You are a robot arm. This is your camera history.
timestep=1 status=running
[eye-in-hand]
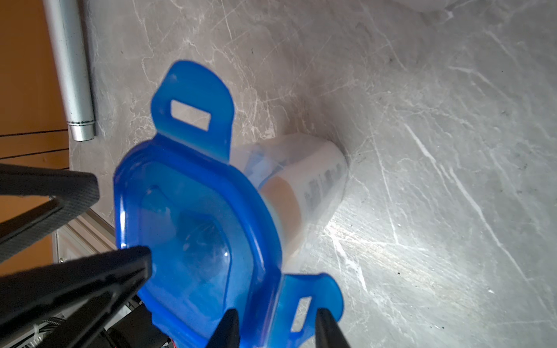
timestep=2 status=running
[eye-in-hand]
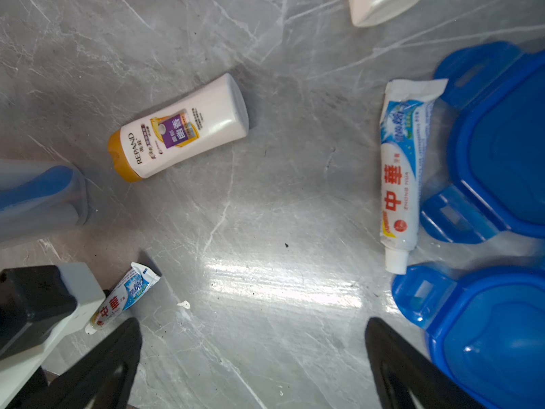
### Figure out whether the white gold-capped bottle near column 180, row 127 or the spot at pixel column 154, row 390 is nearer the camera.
The white gold-capped bottle near column 180, row 127.

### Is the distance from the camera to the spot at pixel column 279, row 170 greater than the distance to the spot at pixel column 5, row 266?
No.

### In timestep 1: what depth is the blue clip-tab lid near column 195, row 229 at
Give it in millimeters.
94 millimeters.

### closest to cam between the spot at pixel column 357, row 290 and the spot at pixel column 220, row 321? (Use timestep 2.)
The spot at pixel column 357, row 290.

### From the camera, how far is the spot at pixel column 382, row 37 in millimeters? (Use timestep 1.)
182 millimeters.

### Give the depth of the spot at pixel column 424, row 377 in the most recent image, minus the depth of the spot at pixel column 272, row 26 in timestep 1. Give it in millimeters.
-147 millimeters.

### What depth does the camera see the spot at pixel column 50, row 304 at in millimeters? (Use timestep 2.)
128 millimeters.

